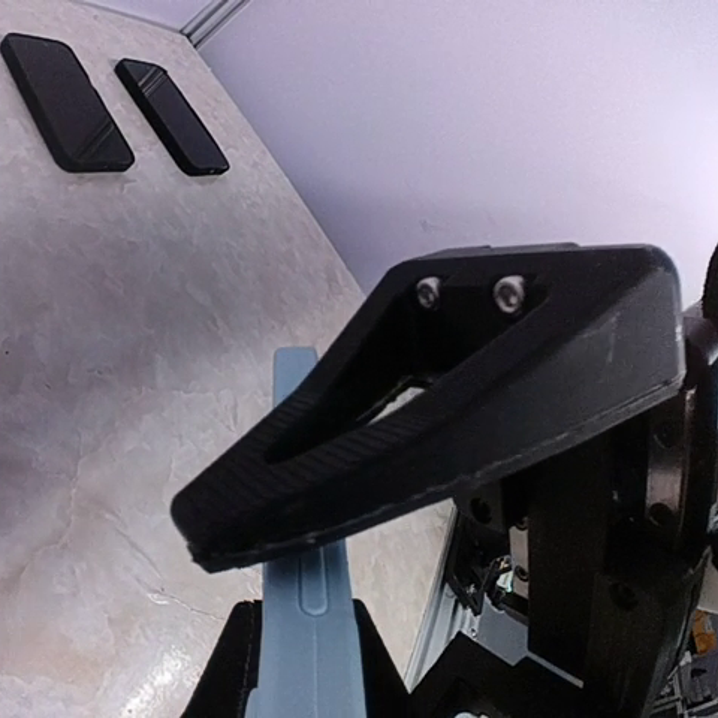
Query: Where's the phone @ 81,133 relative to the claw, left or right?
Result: Left.
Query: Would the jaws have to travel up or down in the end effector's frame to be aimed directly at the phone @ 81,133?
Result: Up.
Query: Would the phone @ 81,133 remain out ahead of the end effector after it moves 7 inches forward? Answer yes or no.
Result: Yes.
